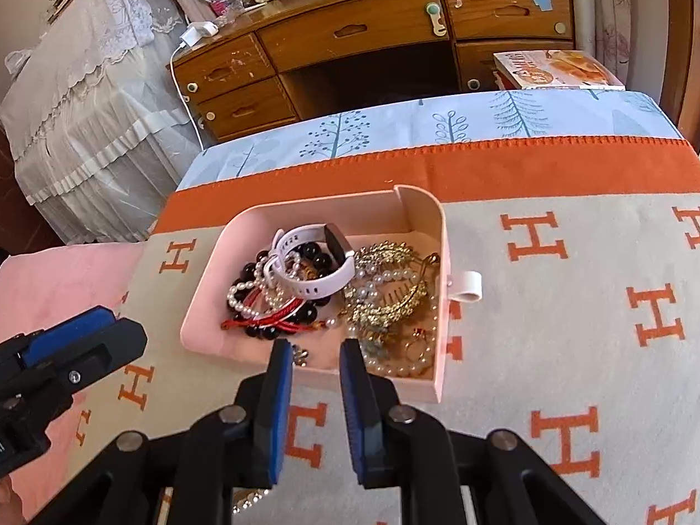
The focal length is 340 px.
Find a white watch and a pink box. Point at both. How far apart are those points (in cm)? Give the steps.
White watch: at (287, 242), depth ~ 25.7 cm
Pink box: at (407, 215), depth ~ 24.1 cm
Gap across the image ~ 9.1 cm
Depth gap = 25.7 - 24.1 = 1.6 cm
Total distance = sqrt(gap across the image**2 + depth gap**2) = sqrt(9.1**2 + 1.6**2) = 9.2 cm
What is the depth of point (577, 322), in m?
0.166
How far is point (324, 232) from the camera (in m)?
0.251
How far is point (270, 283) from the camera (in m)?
0.234
